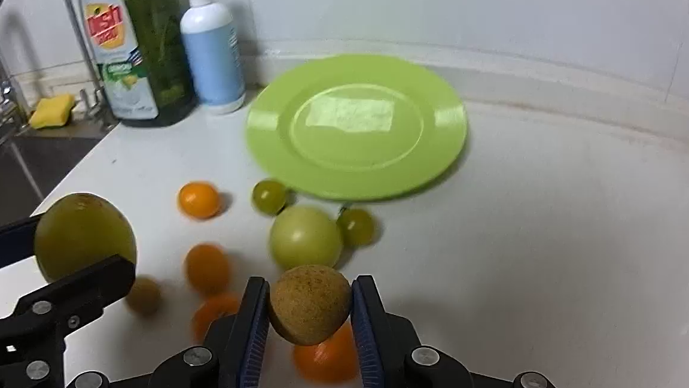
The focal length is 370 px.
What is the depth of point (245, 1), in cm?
42.3
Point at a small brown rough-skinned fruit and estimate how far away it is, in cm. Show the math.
Position in the image: (309, 300)
Opposite edges: (309, 264), (309, 345)
Size in pixels = 345 - 264 = 81 px
True size ≈ 2.5 cm
Distance = focal length · true size / size in pixels = 370 · 2.5 / 81 = 11.4 cm
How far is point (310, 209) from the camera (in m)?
0.24
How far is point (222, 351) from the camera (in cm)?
7.9
